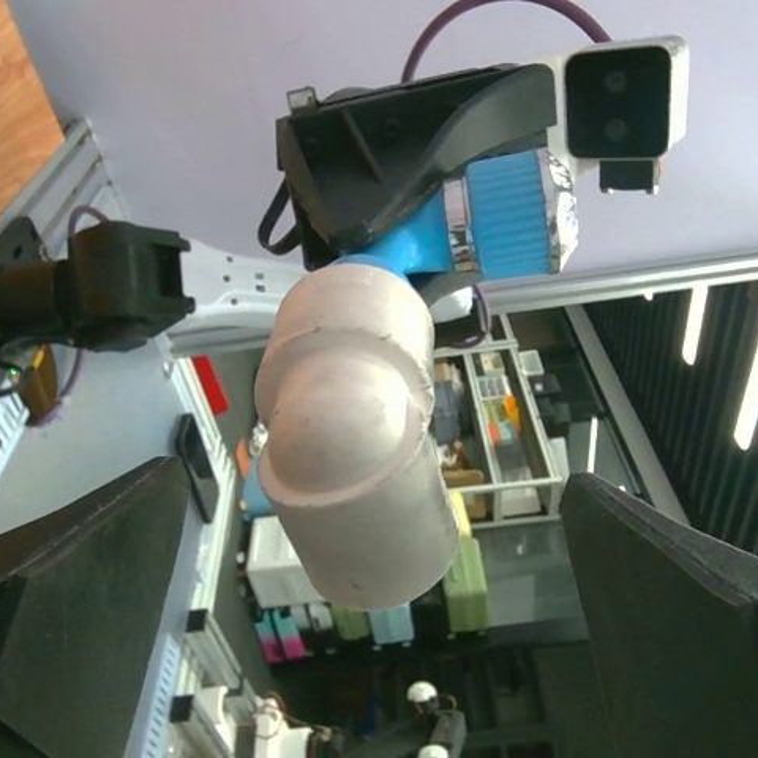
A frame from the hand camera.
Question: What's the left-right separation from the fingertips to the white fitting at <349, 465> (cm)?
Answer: 0.3 centimetres left

